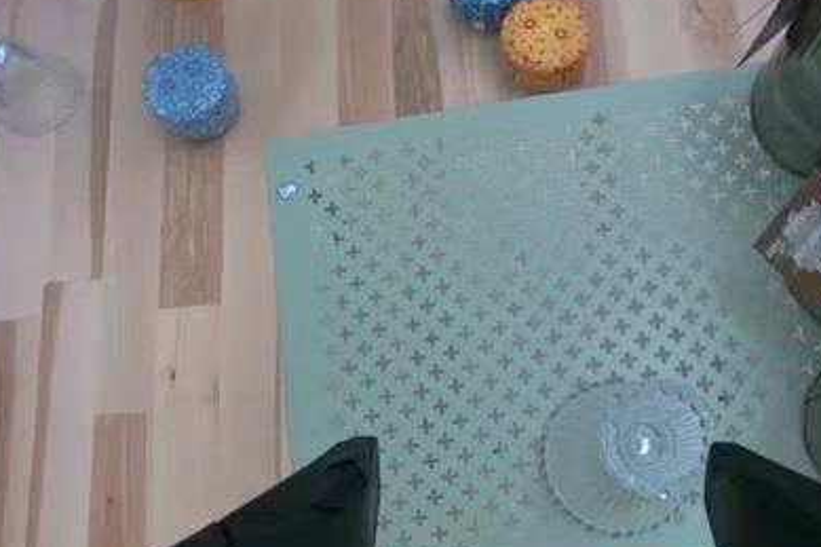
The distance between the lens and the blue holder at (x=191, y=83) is 48.2 centimeters.
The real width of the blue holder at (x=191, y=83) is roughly 6.1 centimeters.
